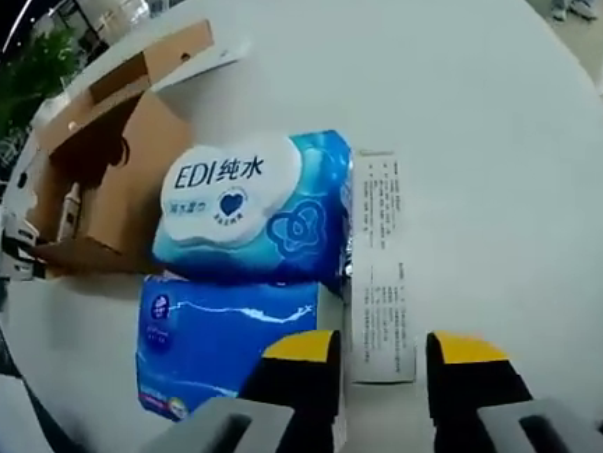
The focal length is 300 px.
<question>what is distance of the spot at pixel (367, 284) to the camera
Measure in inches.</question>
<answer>5.4</answer>
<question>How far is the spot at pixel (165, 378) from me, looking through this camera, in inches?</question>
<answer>6.1</answer>
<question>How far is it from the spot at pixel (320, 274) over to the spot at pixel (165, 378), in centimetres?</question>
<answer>12.2</answer>
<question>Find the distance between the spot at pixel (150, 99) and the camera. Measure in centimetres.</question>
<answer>24.5</answer>
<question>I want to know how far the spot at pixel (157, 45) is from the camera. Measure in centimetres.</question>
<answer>23.6</answer>
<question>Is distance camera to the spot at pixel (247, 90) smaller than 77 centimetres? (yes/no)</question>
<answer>Yes.</answer>
